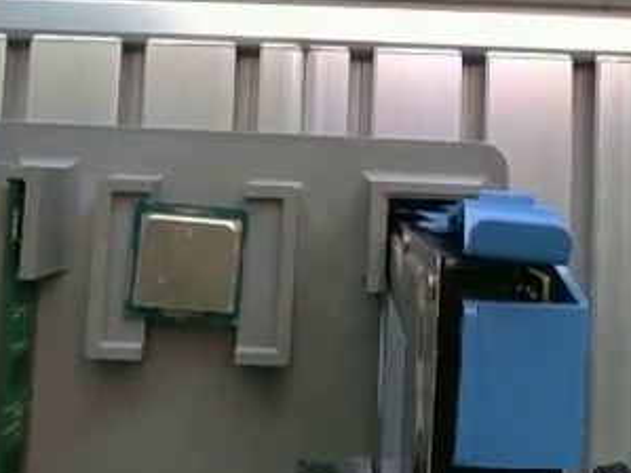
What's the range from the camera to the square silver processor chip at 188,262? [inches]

10.4 in from the camera.

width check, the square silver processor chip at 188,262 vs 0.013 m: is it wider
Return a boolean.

true

